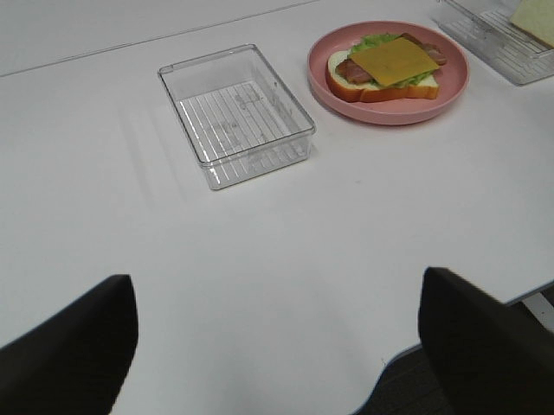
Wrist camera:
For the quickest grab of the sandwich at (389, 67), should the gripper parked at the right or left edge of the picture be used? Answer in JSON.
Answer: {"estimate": "right"}
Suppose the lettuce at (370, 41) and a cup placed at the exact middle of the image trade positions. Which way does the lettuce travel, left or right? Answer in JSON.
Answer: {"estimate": "left"}
